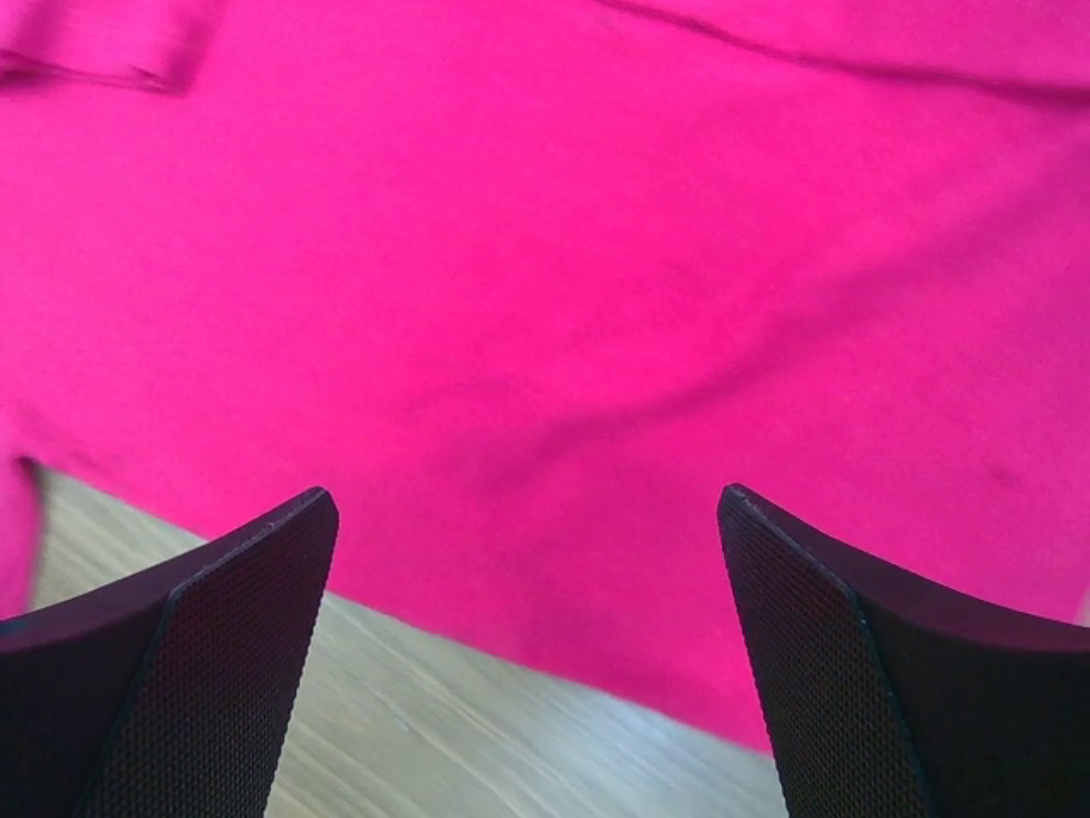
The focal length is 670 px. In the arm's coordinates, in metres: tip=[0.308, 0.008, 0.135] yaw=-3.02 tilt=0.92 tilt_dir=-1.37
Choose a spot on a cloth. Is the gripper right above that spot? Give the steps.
Cloth: pixel (532, 273)
Spot straight below the gripper: (567, 475)
Offset right in the image: about -0.013 m
Offset up in the image: about 0.083 m
Image right, in the arm's axes = (cos(yaw), sin(yaw)) = (cos(-3.02), sin(-3.02)) = (-0.993, -0.121)
Image up, in the arm's axes = (-sin(yaw), cos(yaw)) = (0.121, -0.993)
Move = offset right * image right + offset up * image up = -0.013 * (-0.993, -0.121) + 0.083 * (0.121, -0.993) = (0.023, -0.081) m
New position = tip + move = (0.308, 0.008) + (0.023, -0.081) = (0.331, -0.073) m
Distance to move = sqrt(0.023^2 + (-0.081)^2) = 0.084 m
Lined up (within 0.02 m)? 0.084 >= 0.02, so no
